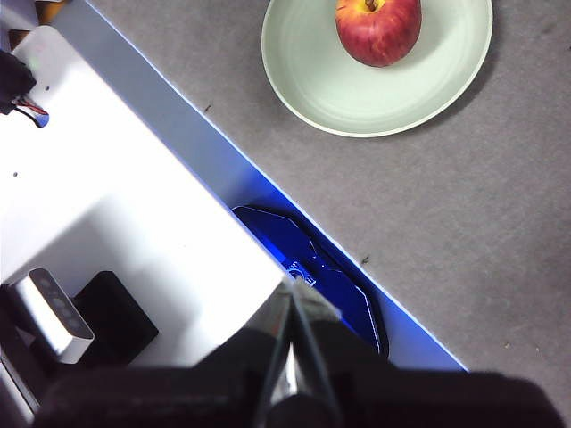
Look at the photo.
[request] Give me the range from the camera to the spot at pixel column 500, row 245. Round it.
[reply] 0.33 metres
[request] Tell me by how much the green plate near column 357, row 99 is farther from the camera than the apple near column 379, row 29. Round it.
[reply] 0.06 metres
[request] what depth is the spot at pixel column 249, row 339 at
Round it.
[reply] 0.09 metres
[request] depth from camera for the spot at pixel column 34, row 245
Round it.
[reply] 0.44 metres
